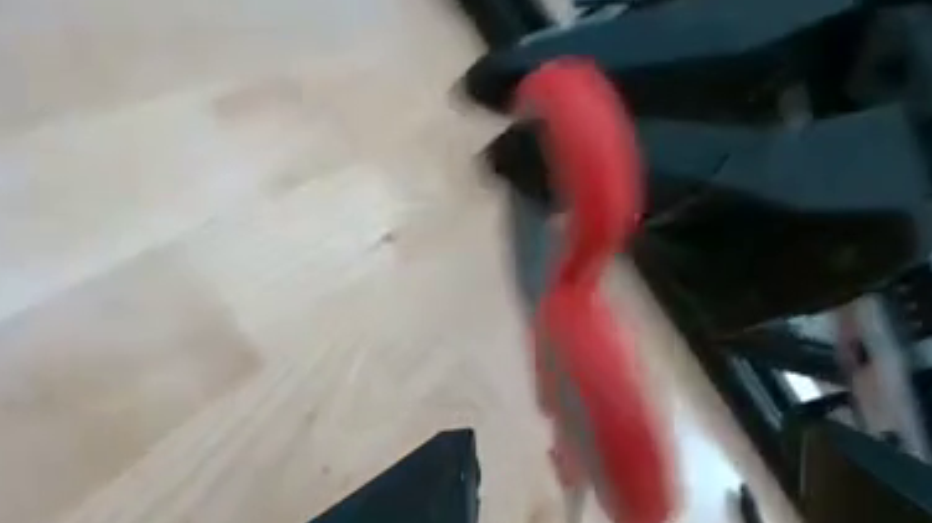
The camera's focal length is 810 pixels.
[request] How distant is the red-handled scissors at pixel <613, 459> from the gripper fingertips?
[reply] 0.8 centimetres
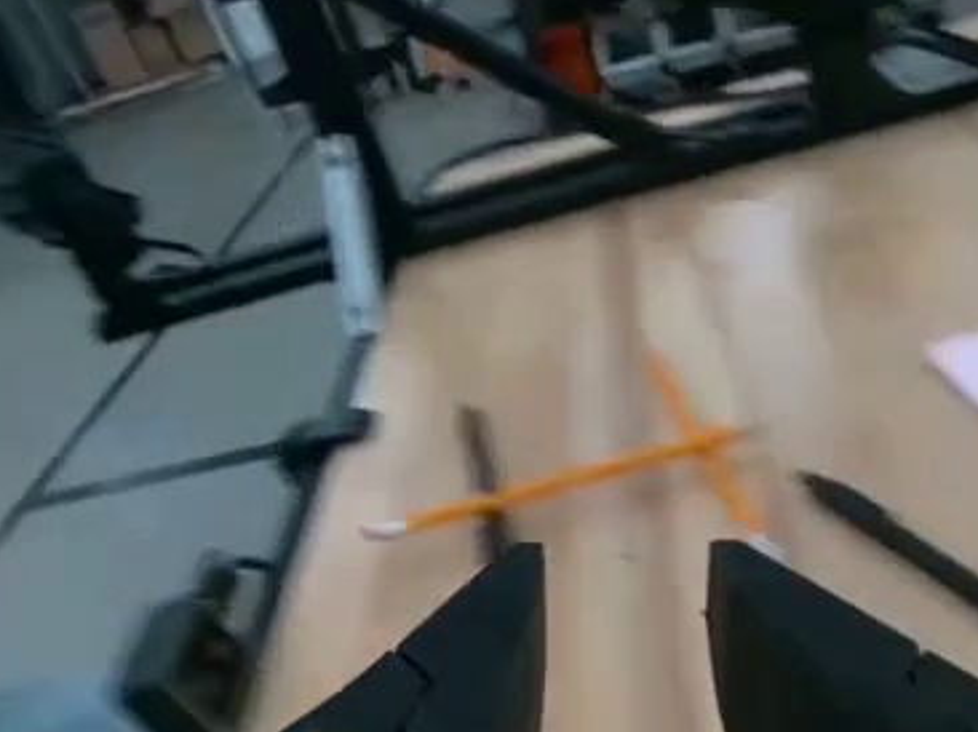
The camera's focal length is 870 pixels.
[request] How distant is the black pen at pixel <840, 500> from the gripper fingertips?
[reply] 25.7 centimetres
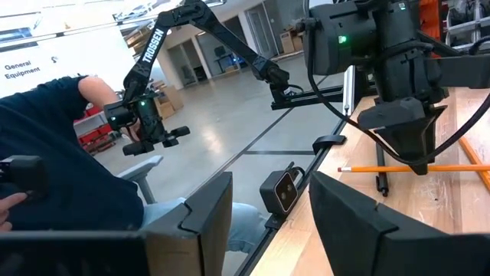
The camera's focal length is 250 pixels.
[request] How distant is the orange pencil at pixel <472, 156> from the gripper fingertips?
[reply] 34.4 centimetres
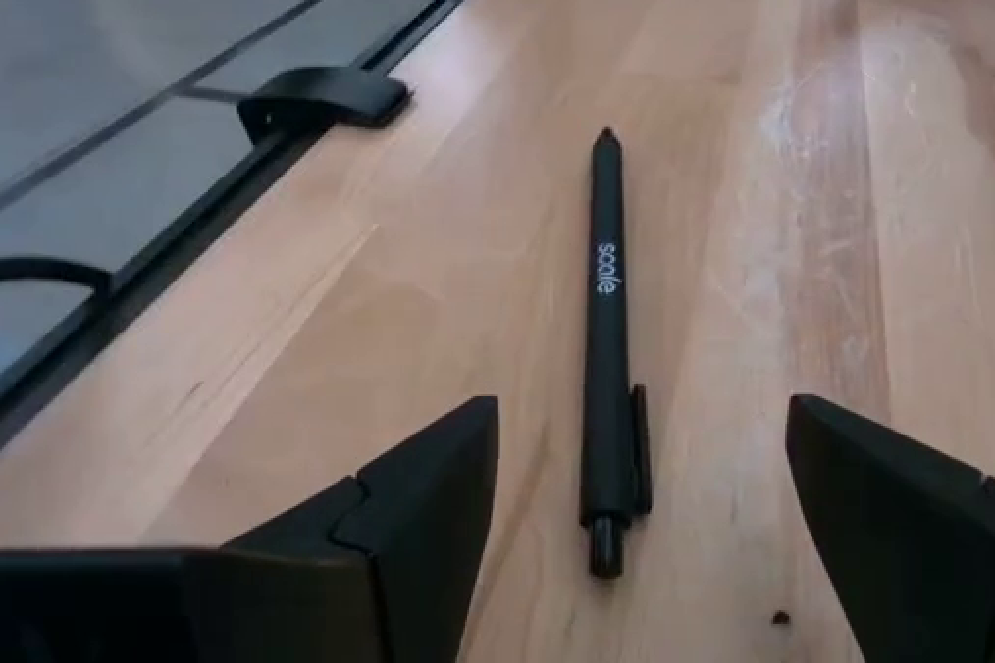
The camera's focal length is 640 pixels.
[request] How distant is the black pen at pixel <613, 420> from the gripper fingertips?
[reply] 2.0 centimetres
